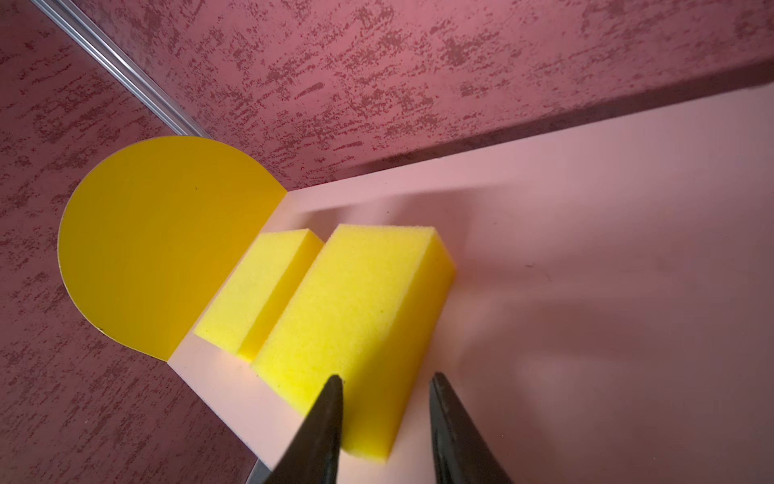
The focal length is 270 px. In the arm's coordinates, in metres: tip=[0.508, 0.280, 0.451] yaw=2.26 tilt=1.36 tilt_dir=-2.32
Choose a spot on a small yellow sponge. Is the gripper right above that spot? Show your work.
Small yellow sponge: at (356, 325)
Where the gripper would land: (390, 398)
Error right in the image ~ -0.010 m
Error up in the image ~ 0.026 m
Image right, in the arm's axes = (cos(yaw), sin(yaw)) = (cos(2.26), sin(2.26)) = (-0.636, 0.772)
Image up, in the arm's axes = (-sin(yaw), cos(yaw)) = (-0.772, -0.636)
Move = error right * image right + error up * image up = -0.010 * (-0.636, 0.772) + 0.026 * (-0.772, -0.636) = (-0.014, -0.024) m
Goal = tip + move = (0.508, 0.280) + (-0.014, -0.024) = (0.494, 0.256) m
Length of the move = sqrt((-0.014)**2 + (-0.024)**2) = 0.028 m
Lined up (within 0.02 m)? 0.028 >= 0.02, so no
